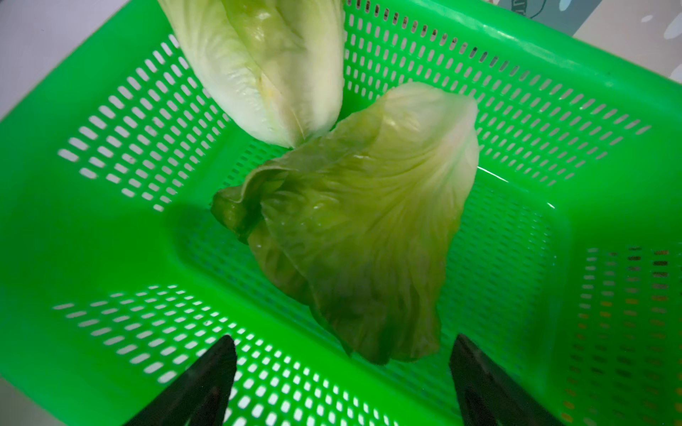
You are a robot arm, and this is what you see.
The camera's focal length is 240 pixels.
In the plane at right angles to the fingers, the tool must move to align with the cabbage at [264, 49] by 45 mm left and 103 mm up.
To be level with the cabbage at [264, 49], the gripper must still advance 92 mm.
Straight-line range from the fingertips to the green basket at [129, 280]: 143 mm.
